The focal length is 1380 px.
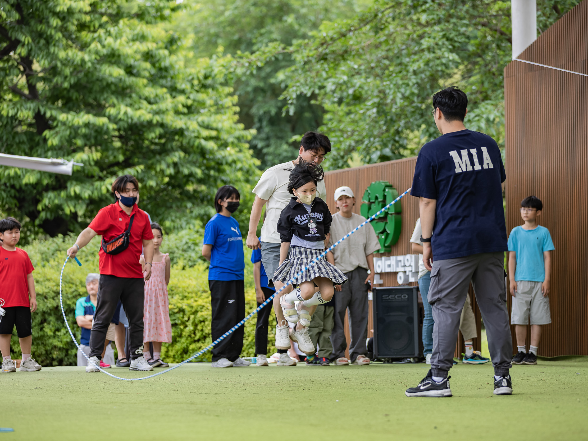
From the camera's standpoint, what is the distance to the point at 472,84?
2662 centimetres

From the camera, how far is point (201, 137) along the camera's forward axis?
34.3 m

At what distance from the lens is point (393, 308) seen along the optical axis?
49.4 ft

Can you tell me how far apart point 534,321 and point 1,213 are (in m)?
22.5

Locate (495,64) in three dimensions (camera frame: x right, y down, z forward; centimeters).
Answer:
(381, -295, 2610)

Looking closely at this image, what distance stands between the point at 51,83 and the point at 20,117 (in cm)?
104

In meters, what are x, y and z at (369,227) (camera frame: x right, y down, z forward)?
(0.80, 0.08, 14.55)

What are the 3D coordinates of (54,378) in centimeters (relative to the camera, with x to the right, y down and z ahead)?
(-180, 119, 1038)

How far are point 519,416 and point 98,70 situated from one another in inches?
1041

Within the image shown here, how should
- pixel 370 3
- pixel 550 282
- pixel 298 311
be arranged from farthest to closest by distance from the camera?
pixel 370 3
pixel 550 282
pixel 298 311

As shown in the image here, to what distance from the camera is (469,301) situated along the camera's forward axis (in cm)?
1454

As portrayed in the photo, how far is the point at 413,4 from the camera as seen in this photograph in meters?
25.5

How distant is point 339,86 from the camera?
26.2 meters

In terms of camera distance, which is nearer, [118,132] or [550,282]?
[550,282]

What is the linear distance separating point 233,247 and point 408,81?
462 inches

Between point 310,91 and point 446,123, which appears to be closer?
point 446,123

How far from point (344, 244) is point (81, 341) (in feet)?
14.9

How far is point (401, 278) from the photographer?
16.5 metres

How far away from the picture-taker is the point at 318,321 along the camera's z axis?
14.1m

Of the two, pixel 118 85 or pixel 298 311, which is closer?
pixel 298 311

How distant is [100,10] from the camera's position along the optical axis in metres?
33.9

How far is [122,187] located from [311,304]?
105 inches

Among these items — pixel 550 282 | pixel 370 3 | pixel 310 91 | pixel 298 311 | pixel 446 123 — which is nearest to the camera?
pixel 446 123
